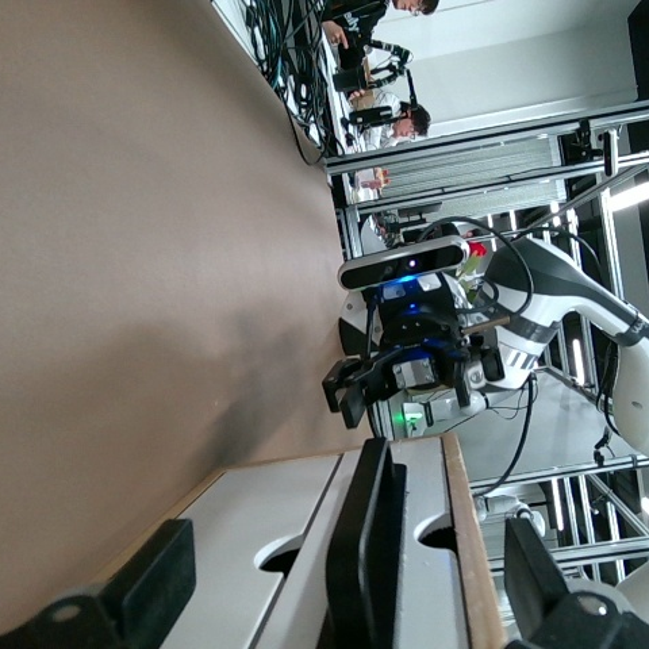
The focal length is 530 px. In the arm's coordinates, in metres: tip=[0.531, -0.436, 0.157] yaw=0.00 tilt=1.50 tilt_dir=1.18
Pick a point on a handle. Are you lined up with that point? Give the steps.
Handle: at (360, 527)
Going straight down, the gripper lands: left of the picture
Error right in the picture ≈ 0.028 m
Error up in the picture ≈ 0.025 m
Picture right, in the arm's axes = (cos(yaw), sin(yaw)) = (cos(0.00), sin(0.00)) = (1.000, 0.000)
Picture up, in the arm's axes = (-sin(yaw), cos(yaw)) = (0.000, 1.000)
Move = error right × picture right + error up × picture up = 0.028 × (1.000, 0.000) + 0.025 × (0.000, 1.000) = (0.028, 0.025) m
New position = tip + move = (0.531, -0.436) + (0.028, 0.025) = (0.559, -0.411) m
Distance to move = √(0.028² + 0.025²) = 0.038 m
Lined up (within 0.02 m)? 0.038 ≥ 0.02, so no
